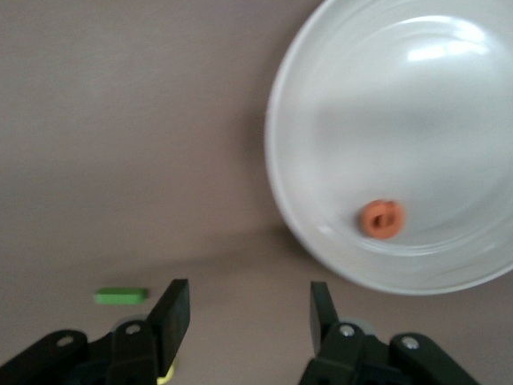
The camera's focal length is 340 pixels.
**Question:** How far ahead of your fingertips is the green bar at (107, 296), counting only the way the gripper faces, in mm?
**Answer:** 67 mm forward.

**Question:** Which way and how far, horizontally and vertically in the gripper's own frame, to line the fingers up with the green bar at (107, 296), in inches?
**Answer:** The gripper should go 4.0 in to the left and 1.3 in down.

